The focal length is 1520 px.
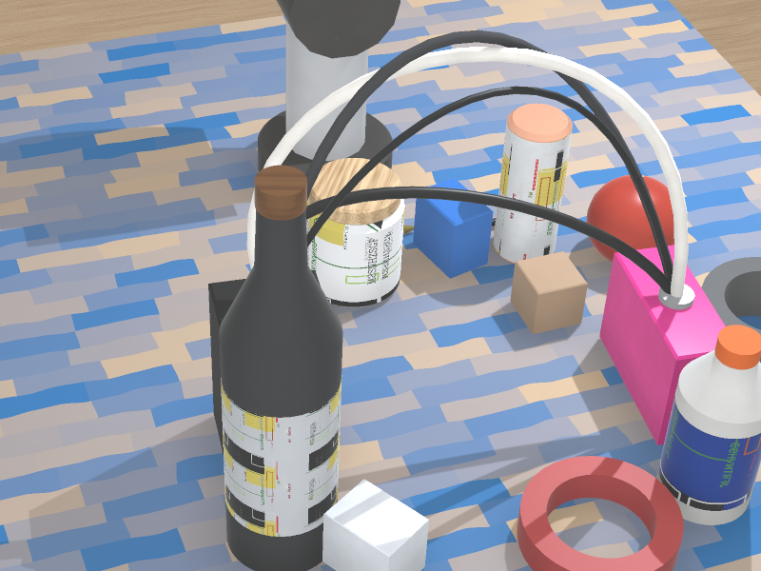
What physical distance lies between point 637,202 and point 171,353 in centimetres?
39.8

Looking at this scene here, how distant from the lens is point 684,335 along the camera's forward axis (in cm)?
109.7

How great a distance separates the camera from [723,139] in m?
1.452

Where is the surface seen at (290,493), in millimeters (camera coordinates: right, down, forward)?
(-58, 133, 976)

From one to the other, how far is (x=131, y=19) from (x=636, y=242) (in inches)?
68.64

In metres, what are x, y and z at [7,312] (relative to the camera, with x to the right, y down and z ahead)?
(-0.299, 0.022, 1.221)

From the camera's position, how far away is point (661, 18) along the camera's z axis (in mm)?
1624

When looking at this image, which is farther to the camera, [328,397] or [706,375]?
[706,375]

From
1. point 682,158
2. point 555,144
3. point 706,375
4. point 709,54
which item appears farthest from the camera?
point 709,54

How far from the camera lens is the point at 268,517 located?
0.990 m

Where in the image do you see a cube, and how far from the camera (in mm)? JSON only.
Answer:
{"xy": [548, 292], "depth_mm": 1200}

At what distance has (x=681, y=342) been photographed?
1.091 metres

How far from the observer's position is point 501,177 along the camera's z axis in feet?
4.122

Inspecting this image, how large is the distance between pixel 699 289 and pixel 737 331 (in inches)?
4.87

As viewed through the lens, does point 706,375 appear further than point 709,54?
No

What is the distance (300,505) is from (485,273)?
36.2 centimetres

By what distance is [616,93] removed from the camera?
1.005m

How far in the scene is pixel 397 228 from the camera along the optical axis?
120.7 centimetres

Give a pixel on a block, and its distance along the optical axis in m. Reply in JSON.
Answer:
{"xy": [453, 232], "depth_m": 1.243}
